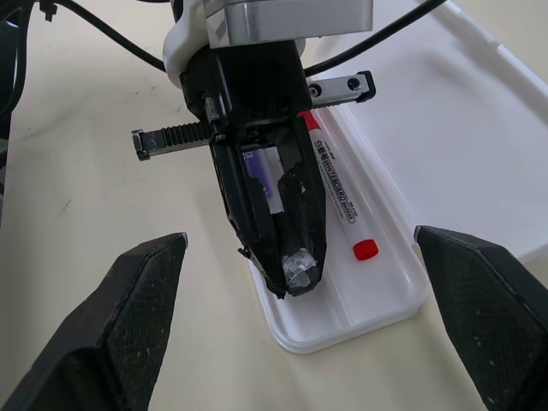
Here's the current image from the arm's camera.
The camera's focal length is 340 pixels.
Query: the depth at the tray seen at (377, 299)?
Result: 0.188 m
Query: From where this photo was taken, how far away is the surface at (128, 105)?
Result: 0.280 m
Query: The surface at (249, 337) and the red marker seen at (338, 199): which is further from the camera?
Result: the red marker seen at (338, 199)
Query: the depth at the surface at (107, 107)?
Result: 0.280 m
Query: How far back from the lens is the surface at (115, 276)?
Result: 0.071 m
